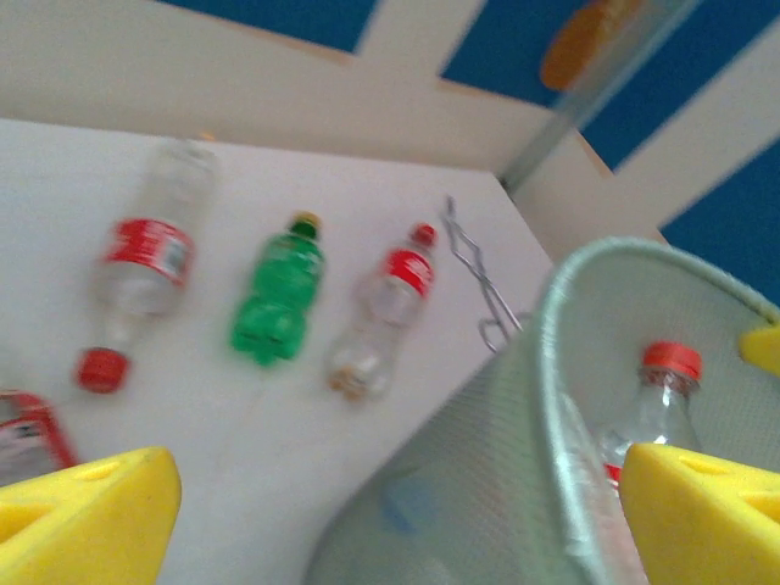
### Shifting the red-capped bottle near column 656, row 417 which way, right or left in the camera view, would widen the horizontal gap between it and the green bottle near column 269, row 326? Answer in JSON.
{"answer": "right"}

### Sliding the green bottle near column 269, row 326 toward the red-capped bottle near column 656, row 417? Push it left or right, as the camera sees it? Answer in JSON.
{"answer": "right"}

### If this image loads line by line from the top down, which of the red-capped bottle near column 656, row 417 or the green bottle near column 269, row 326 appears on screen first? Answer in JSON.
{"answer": "the green bottle"}

